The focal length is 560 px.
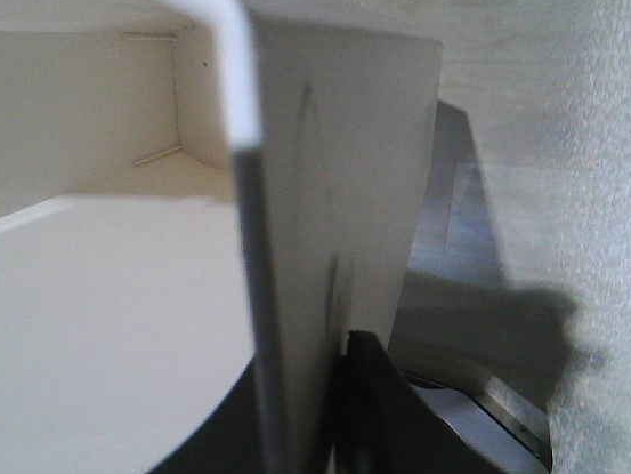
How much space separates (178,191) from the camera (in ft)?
1.713

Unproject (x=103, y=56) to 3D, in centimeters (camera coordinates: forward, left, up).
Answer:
(49.2, 18.4, 15.7)

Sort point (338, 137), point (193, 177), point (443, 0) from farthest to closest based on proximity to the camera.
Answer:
point (443, 0) → point (193, 177) → point (338, 137)

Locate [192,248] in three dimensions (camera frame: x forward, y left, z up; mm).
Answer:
(423, 92, -9)

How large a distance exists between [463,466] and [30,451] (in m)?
0.210

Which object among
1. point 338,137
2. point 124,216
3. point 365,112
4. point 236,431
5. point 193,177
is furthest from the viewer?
point 193,177

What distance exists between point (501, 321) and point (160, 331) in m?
0.561

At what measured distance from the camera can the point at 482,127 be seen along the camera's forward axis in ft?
2.370

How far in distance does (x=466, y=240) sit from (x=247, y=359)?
530mm

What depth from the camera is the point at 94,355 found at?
0.932 feet

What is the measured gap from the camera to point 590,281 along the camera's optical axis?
68.7cm

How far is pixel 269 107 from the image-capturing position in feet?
0.264

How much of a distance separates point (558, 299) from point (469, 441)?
0.208 m

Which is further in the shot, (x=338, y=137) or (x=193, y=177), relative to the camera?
(x=193, y=177)

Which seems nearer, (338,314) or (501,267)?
(338,314)

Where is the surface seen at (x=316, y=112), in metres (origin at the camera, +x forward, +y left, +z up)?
(0.108, 0.000, 0.024)

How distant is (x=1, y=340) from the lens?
0.946 feet

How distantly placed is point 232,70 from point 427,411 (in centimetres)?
5.7

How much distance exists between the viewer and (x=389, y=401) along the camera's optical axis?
0.088 m

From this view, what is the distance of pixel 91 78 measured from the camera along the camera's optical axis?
0.478 m

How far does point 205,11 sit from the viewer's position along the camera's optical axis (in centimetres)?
7.7

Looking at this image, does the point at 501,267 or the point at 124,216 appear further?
the point at 501,267

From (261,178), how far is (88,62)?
453 millimetres
